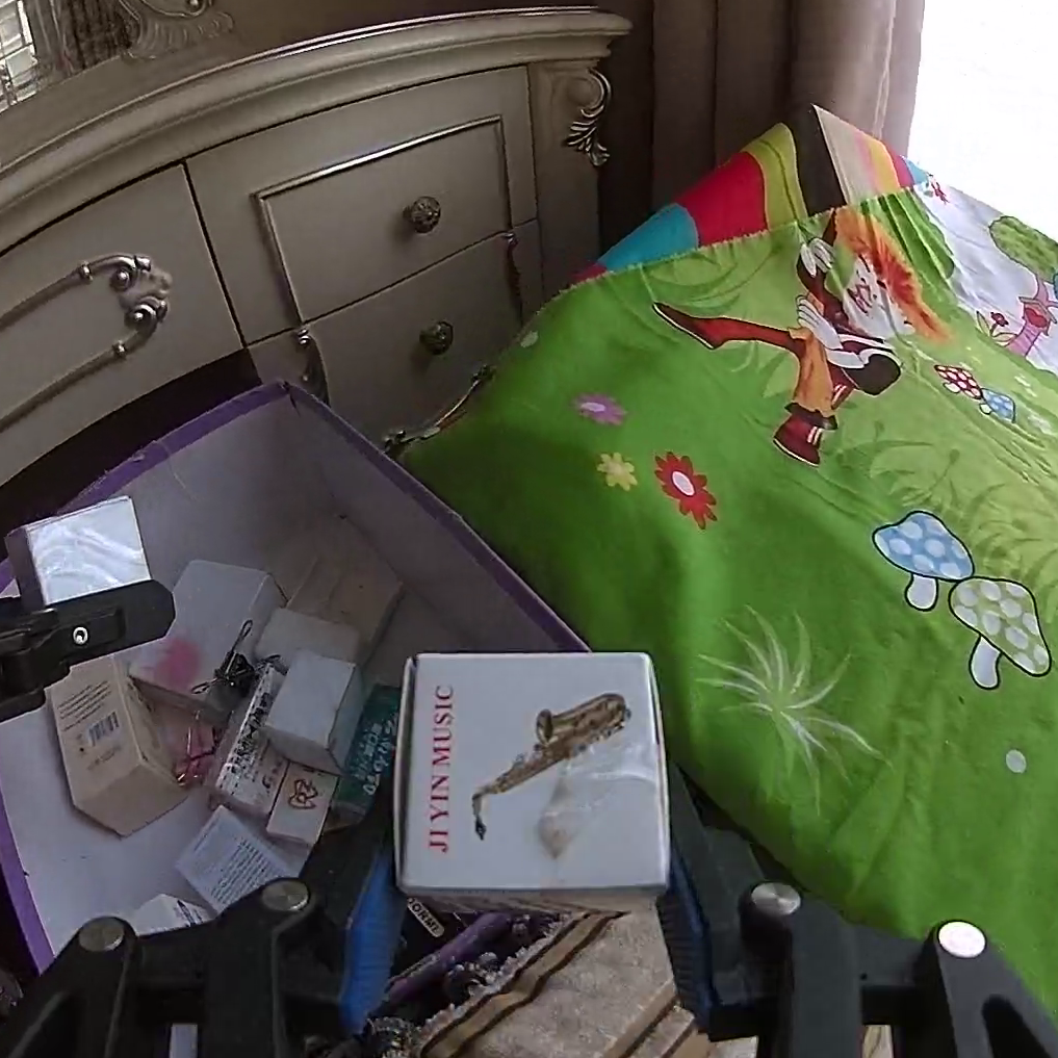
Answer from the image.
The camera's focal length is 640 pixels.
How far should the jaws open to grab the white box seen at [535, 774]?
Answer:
41 mm
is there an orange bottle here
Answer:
Nope
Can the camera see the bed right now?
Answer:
Yep
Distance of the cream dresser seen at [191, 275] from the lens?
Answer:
337 mm
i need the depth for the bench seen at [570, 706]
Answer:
Not visible
